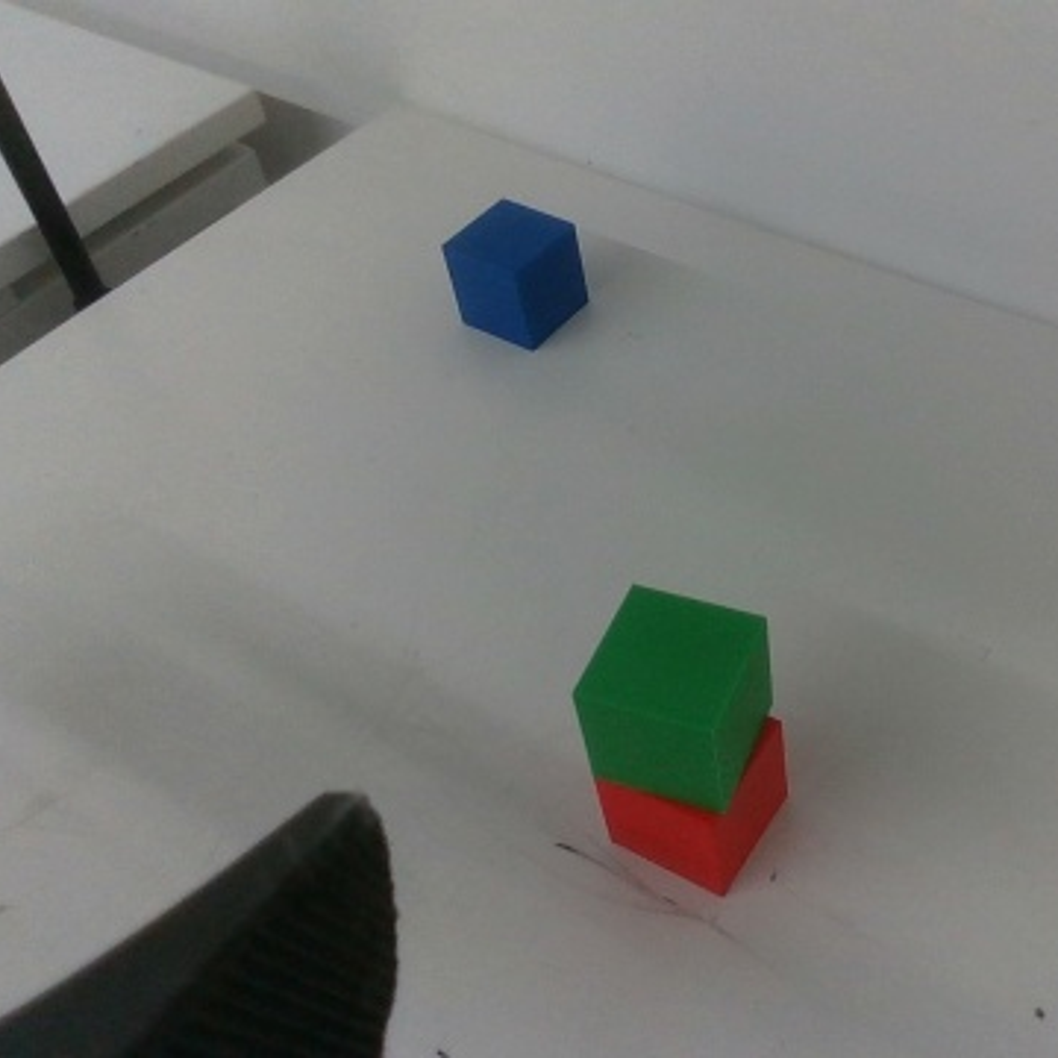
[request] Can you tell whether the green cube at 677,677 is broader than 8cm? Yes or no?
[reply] no
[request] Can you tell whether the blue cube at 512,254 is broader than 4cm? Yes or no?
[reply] yes
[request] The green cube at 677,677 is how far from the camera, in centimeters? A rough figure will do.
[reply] 42cm
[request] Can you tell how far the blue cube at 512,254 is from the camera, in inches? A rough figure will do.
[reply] 27in
